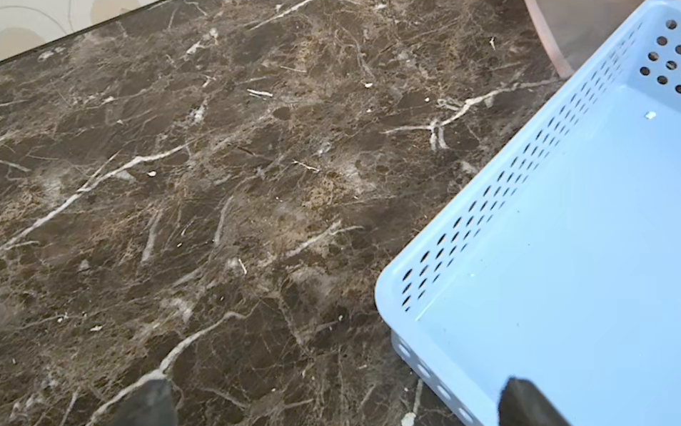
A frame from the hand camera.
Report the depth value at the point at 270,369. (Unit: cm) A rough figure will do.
32cm

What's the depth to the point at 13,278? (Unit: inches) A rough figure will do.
14in

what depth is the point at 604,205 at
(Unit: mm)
365mm

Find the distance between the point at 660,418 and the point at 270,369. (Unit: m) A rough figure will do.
0.23m

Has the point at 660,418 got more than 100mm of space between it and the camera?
Yes

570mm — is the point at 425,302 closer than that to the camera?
Yes

